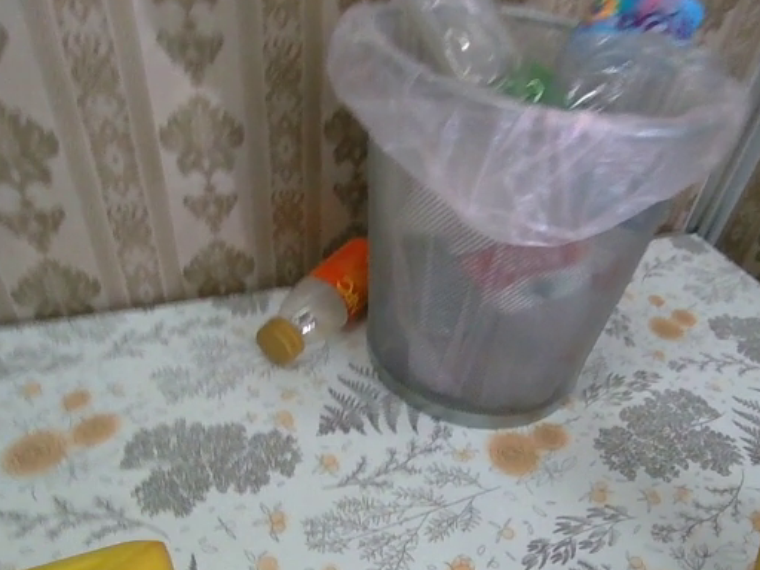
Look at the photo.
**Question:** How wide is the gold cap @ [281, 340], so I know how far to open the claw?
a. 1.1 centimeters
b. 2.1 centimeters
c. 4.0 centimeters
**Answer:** c

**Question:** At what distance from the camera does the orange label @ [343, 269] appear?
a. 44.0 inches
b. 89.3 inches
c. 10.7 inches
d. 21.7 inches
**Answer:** d

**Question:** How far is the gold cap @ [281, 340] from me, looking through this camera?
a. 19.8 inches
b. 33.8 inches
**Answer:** a

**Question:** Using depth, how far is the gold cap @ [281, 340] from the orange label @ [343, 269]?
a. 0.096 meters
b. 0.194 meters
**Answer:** a

